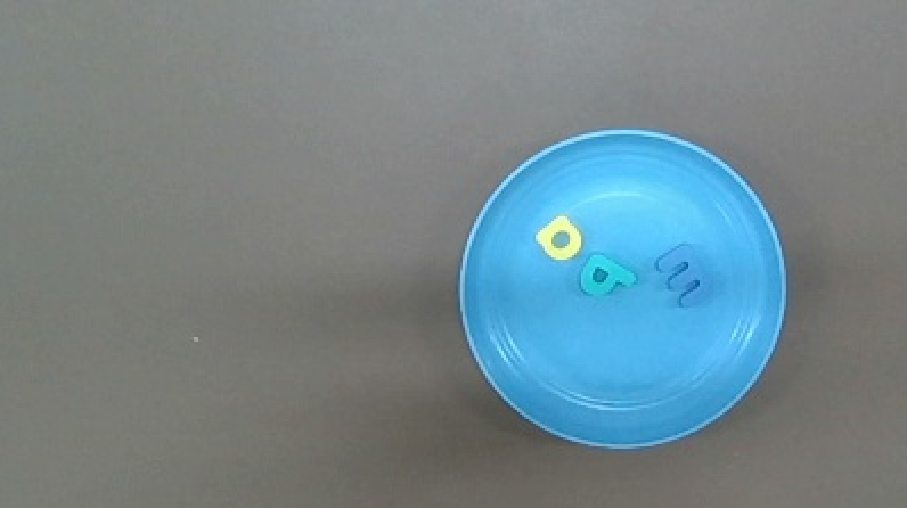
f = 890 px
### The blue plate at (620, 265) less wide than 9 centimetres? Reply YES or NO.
NO

